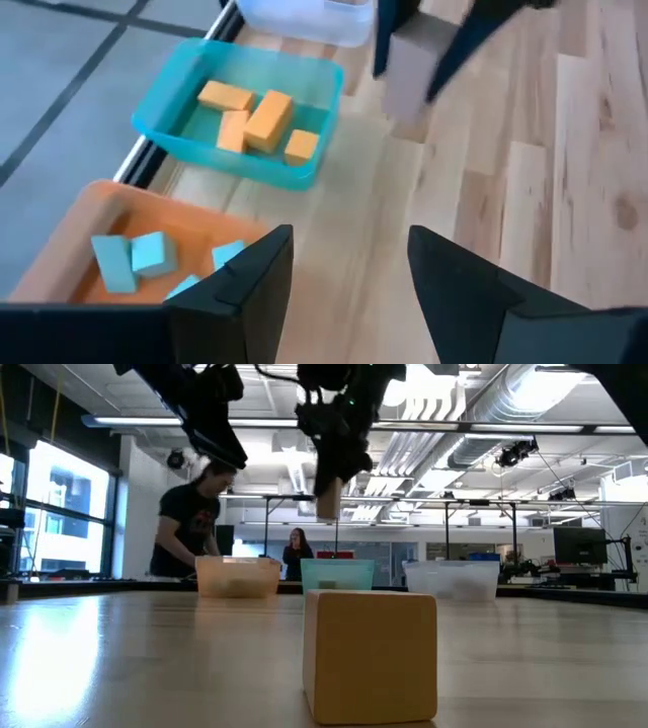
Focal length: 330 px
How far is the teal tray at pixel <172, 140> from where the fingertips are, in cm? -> Distance is 25.9 cm.
